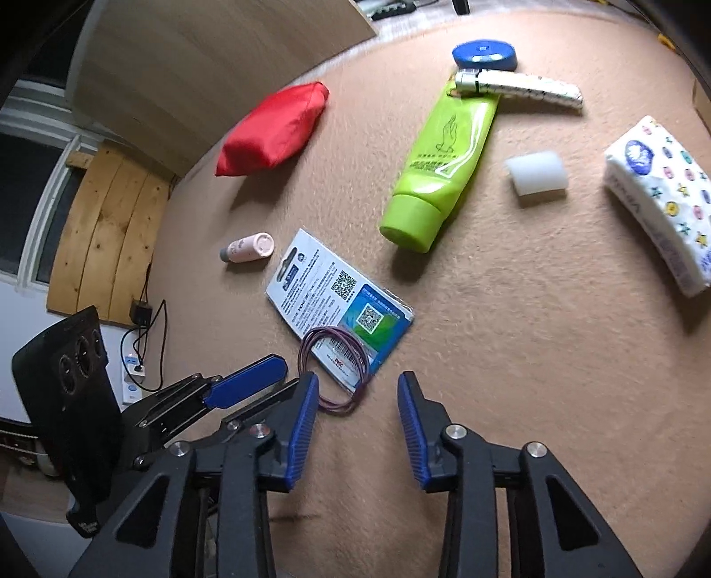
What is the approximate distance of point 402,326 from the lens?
13.7 cm

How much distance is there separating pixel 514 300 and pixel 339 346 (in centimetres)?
9.6

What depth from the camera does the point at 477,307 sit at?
0.120 metres

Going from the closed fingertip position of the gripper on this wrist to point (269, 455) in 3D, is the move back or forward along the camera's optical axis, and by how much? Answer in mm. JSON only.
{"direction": "back", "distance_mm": 60}

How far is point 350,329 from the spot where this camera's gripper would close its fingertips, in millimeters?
34

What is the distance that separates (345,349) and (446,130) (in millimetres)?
141

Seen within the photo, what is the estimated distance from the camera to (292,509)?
16.2 centimetres

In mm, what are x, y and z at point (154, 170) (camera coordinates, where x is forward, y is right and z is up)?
(517, -544, 369)

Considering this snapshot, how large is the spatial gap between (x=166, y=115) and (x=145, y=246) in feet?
1.086

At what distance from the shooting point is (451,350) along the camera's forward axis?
124 mm

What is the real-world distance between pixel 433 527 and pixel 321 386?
0.358ft

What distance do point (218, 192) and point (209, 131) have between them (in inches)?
8.28

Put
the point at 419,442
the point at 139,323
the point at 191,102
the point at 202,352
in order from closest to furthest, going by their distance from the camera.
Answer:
1. the point at 419,442
2. the point at 202,352
3. the point at 191,102
4. the point at 139,323

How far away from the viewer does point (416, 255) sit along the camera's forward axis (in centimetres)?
14.3

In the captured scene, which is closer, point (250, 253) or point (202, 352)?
point (250, 253)

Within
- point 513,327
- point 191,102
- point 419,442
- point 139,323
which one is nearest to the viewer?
point 419,442

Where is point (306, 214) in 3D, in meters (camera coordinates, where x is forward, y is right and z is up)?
(0.201, -0.039, 0.073)

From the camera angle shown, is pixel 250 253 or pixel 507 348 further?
pixel 250 253

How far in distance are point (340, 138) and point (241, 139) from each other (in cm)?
9.5

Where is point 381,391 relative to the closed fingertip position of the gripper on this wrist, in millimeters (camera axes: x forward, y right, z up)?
(12, 12, -8)

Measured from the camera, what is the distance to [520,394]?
101mm

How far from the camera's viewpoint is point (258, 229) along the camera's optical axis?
0.778 ft

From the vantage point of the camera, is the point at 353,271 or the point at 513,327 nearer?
the point at 513,327

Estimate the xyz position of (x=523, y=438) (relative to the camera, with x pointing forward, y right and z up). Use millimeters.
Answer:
(96, 74, -58)

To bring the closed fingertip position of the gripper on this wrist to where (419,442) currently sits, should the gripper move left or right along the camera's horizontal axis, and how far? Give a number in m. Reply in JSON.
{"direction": "right", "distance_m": 0.018}

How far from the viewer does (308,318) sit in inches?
6.69

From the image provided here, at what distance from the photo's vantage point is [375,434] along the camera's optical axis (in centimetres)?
13.8
